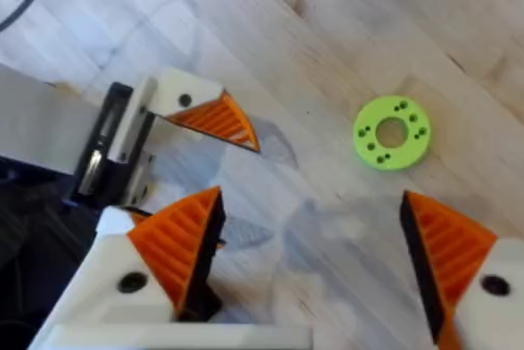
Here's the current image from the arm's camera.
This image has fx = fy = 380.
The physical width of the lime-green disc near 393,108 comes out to 3 in.
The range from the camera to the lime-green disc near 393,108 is 17 in.
